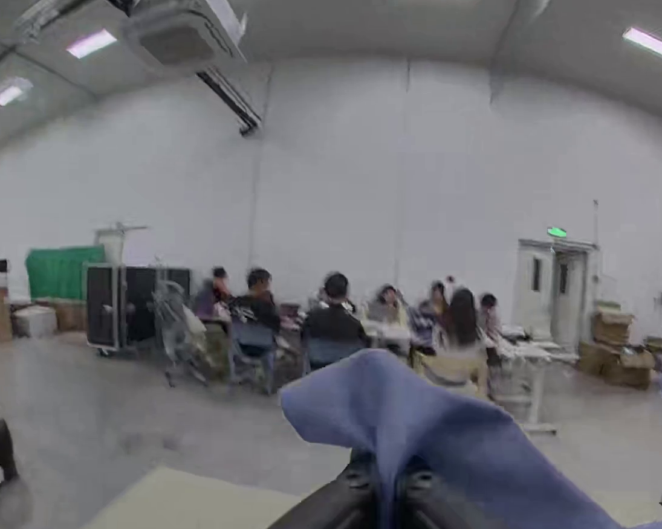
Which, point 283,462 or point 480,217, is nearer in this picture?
point 283,462

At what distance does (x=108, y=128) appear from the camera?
686.8cm

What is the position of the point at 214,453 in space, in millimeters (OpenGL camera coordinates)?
(-886, -1305, -2139)

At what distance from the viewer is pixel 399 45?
542.1 cm

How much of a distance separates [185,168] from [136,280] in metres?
2.703

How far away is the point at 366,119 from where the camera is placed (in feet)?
19.055

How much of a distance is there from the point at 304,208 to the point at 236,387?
131.84 inches

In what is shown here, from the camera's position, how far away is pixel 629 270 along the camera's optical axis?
4795mm

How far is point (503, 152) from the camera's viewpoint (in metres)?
5.349

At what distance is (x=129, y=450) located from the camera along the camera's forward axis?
79.01 inches

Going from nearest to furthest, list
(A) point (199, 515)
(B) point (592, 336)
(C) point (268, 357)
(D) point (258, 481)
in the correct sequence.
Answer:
1. (A) point (199, 515)
2. (D) point (258, 481)
3. (C) point (268, 357)
4. (B) point (592, 336)

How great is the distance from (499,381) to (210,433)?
11.737 ft

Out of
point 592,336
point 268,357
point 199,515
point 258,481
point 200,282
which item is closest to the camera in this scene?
point 199,515

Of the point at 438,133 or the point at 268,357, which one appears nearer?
the point at 268,357

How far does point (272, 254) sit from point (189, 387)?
9.760 ft

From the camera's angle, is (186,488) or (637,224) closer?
(186,488)

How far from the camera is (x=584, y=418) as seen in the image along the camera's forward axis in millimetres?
2604

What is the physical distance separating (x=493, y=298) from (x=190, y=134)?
6280 millimetres

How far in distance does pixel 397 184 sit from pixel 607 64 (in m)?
4.561

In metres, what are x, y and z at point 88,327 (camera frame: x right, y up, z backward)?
(-3.651, -0.776, -4.319)

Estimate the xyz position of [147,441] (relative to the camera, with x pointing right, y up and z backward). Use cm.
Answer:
(-147.0, -128.0, -219.9)

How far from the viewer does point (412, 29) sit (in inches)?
193.15

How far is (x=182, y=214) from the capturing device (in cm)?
637.6
